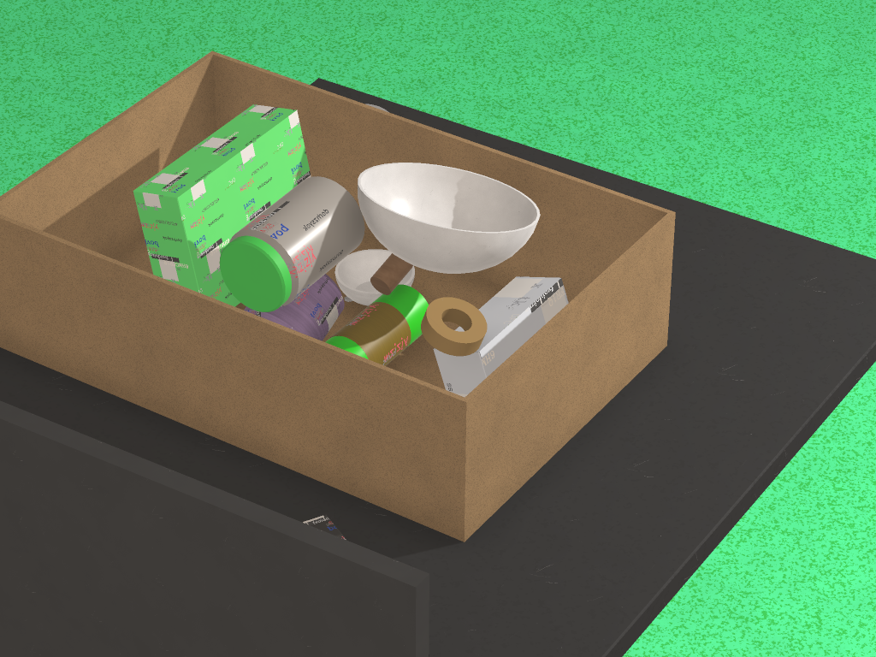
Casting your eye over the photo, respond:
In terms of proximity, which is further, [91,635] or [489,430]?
[489,430]

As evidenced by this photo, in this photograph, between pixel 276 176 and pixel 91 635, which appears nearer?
pixel 91 635

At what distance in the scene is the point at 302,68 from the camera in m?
5.029

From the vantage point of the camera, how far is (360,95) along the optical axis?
3.621 metres

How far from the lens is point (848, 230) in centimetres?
463.2

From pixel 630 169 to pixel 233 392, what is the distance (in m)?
1.867

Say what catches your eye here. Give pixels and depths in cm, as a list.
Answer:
- bowl (446, 208): 318.6 cm

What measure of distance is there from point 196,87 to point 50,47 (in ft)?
5.848

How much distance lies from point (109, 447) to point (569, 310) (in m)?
0.628

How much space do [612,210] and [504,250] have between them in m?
0.152

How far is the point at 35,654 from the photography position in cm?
266.0

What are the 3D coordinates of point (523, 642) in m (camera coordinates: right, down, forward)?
(0.080, 0.294, 2.801)

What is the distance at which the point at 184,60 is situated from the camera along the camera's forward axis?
16.560 ft

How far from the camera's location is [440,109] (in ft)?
16.143

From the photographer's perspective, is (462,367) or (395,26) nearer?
(462,367)

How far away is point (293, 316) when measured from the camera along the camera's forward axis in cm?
309.0

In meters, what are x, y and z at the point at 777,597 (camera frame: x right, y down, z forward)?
(0.444, 0.352, 3.911)

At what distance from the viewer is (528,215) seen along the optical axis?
313.5 cm
